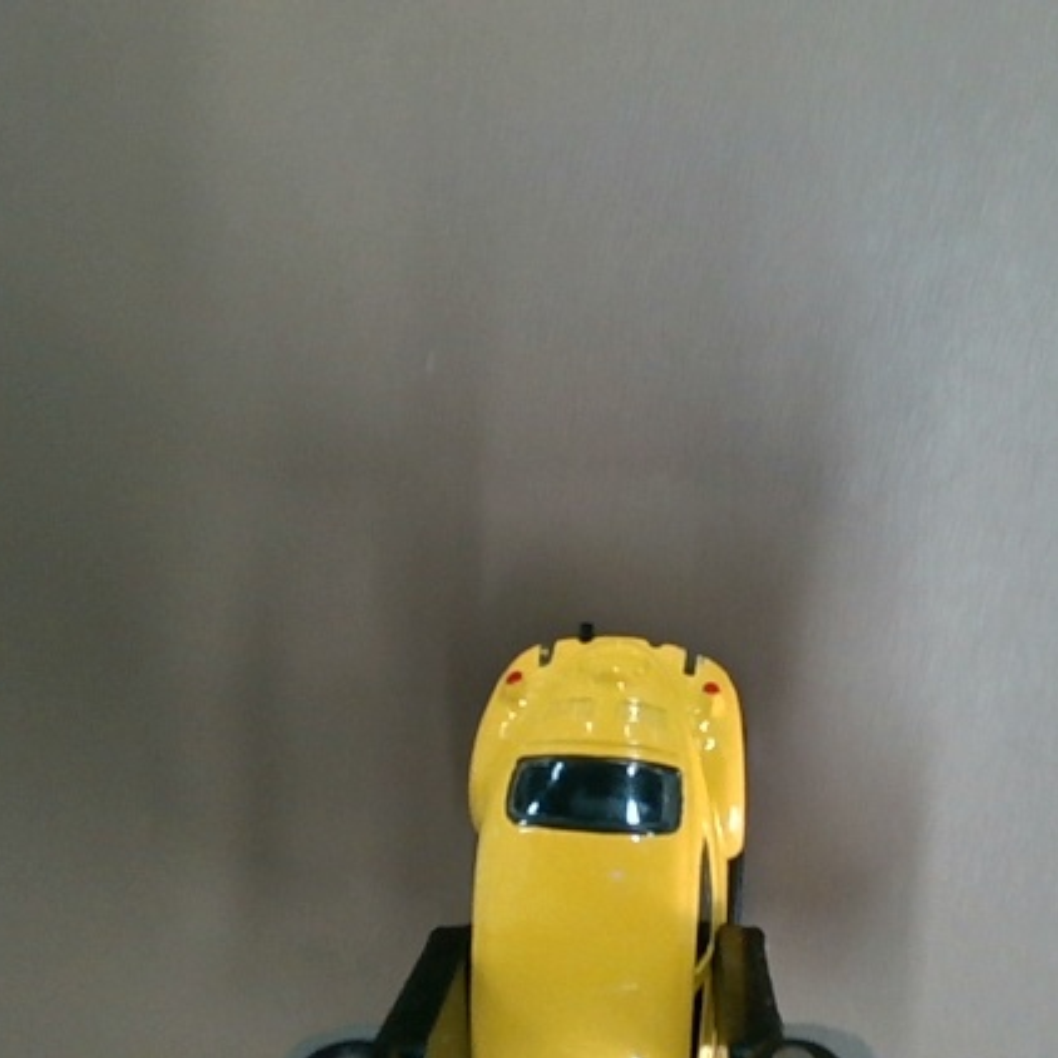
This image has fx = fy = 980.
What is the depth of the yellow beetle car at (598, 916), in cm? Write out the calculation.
Physical size ≈ 4.0 cm
Endpoints: (476, 913), (726, 920)
Size in the image = √((726 − 476)² + (920 − 913)²) = 250 px
Depth = focal length × physical size ÷ size in the image = 980 × 4.0 ÷ 250 = 15.7 cm
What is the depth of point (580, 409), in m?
0.17
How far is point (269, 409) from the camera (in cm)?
17.2
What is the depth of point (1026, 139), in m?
0.16
